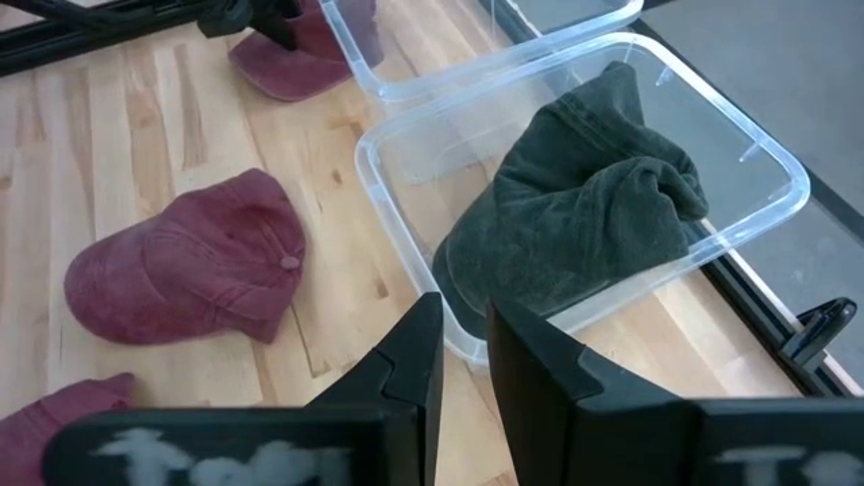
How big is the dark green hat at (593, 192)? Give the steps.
Real size ≈ 19.1 cm
Edges: (452, 283), (672, 143)
Size in the image = √((672 - 452)² + (283 - 143)²) = 261 px
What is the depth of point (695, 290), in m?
0.40
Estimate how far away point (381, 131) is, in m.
0.31
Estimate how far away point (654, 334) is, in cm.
38.1
